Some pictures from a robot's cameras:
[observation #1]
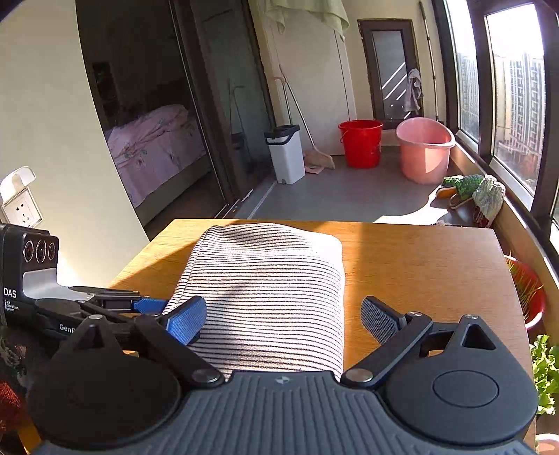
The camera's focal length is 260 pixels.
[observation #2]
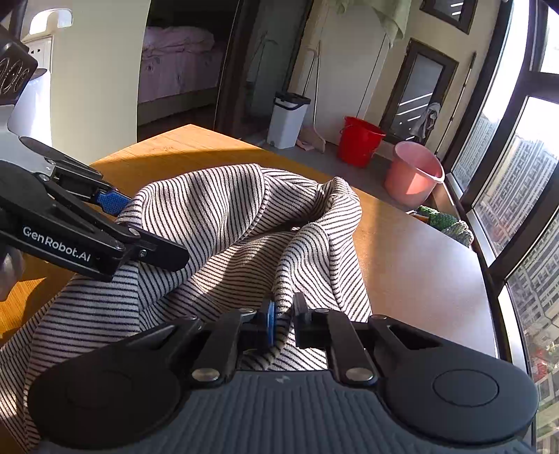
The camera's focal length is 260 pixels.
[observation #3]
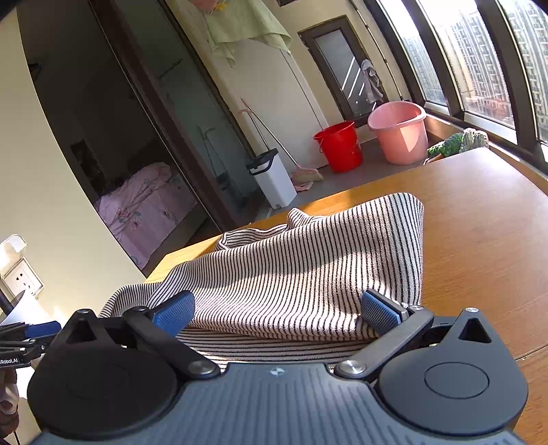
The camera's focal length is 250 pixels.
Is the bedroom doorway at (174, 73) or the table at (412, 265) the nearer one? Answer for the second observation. the table
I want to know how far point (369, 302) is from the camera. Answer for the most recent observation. 0.12 meters
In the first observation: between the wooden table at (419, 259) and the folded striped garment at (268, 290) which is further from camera the wooden table
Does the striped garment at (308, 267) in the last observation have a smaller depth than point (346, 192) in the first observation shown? yes
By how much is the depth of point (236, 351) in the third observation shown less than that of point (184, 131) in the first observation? 1.65 meters
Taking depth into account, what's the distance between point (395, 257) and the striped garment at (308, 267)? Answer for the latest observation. 0.07 meters
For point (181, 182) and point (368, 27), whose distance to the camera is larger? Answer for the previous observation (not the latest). point (368, 27)
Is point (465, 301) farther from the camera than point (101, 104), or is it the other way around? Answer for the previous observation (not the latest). point (101, 104)
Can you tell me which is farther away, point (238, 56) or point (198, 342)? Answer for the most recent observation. point (238, 56)
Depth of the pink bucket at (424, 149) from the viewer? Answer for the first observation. 1.36 meters
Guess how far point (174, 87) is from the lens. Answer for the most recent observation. 1.62 meters
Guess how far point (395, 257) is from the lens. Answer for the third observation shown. 0.16 meters
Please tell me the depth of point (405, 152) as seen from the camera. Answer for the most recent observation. 1.42 meters
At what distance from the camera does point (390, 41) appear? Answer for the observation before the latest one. 1.26 meters
